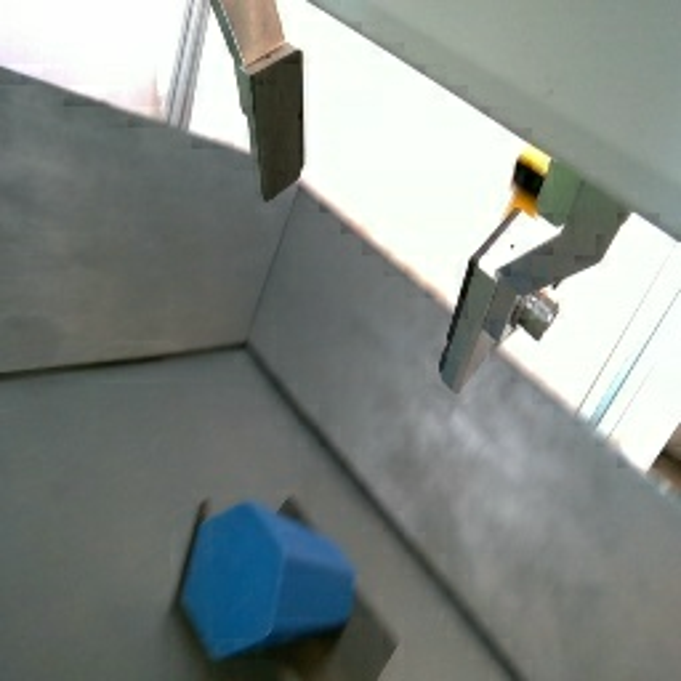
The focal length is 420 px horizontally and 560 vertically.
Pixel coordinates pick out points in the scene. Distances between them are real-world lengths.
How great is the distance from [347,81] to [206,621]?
661 mm

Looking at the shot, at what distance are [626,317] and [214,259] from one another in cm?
50.9

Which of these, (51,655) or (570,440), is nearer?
(51,655)

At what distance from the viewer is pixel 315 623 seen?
234 mm

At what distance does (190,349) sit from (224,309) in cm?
6.5

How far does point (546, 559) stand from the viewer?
1.310ft

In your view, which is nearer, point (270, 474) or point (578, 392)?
point (270, 474)

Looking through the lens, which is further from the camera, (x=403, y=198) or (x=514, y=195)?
(x=403, y=198)

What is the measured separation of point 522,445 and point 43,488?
0.441 metres

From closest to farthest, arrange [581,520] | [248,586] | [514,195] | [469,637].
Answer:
[248,586]
[469,637]
[581,520]
[514,195]

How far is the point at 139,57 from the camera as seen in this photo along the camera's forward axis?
3.025 ft

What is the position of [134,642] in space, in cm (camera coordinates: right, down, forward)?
(-12.4, 14.1, 25.9)

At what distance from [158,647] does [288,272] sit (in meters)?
0.396

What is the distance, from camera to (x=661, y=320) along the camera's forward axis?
0.455 meters

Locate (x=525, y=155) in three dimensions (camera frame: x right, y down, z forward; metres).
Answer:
(0.226, -0.165, 0.485)

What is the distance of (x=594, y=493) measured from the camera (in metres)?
0.417

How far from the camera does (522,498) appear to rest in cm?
42.4

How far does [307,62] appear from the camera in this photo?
72.9 cm

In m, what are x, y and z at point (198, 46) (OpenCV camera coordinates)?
(-0.304, -0.505, 0.935)

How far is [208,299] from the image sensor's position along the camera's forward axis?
1.678ft

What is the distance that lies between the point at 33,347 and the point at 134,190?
161 millimetres

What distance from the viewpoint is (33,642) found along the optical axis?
0.778 feet

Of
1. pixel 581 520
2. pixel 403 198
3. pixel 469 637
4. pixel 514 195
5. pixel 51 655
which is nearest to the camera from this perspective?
pixel 51 655
